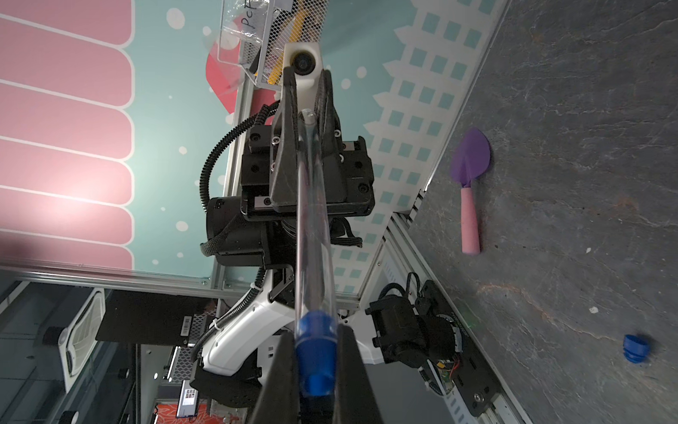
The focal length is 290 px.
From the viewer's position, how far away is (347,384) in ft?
0.252

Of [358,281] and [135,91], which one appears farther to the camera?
[358,281]

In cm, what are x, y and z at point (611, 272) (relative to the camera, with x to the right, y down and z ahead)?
(28.2, 5.7, 33.4)

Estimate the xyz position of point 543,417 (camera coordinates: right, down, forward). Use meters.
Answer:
(0.239, 0.224, 0.382)

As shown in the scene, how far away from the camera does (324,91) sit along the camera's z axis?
0.163m

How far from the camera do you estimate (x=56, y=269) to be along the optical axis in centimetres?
62.9

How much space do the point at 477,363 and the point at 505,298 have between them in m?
0.100

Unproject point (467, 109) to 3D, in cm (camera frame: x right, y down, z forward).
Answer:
(23.4, -17.7, 54.6)

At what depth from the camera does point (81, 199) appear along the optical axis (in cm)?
57.2

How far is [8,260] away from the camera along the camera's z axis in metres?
0.600

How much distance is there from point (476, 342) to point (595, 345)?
0.161 meters

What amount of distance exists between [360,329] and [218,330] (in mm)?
206

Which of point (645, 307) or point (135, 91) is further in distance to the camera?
point (135, 91)

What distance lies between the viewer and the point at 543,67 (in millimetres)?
422

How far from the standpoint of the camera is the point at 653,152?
0.311m

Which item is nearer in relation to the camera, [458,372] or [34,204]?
[458,372]

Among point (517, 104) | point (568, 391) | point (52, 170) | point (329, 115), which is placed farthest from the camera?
point (52, 170)

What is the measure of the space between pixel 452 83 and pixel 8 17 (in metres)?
0.820

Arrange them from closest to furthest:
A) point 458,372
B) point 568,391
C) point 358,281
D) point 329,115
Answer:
1. point 329,115
2. point 568,391
3. point 458,372
4. point 358,281

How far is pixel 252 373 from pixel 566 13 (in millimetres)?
631

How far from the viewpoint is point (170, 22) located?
0.459 meters

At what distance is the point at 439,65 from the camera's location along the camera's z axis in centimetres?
61.3

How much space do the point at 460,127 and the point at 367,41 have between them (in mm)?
236
